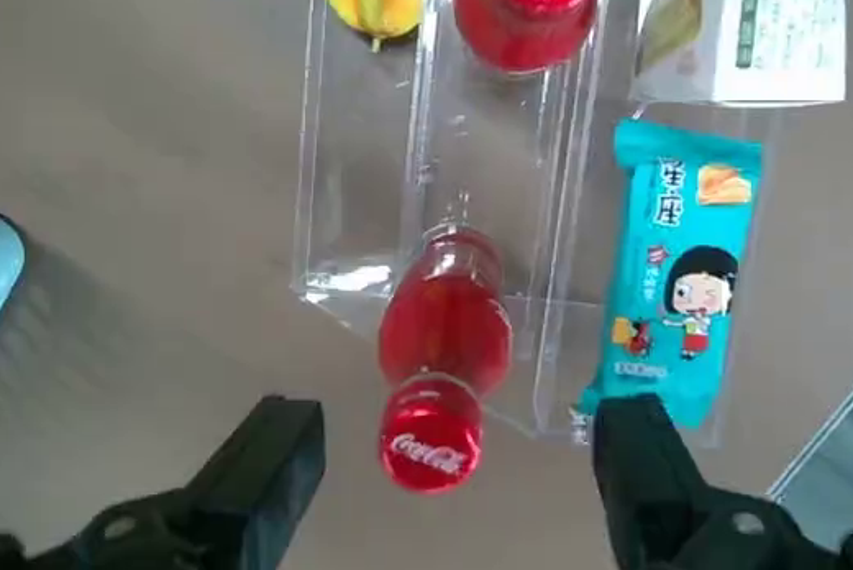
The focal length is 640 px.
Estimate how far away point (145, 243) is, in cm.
42.0
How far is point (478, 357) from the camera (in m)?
0.220
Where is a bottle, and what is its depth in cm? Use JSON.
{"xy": [445, 337], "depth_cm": 21.9}
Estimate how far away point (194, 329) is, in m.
0.431
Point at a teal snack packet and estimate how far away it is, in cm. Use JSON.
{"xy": [693, 181], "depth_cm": 23.7}
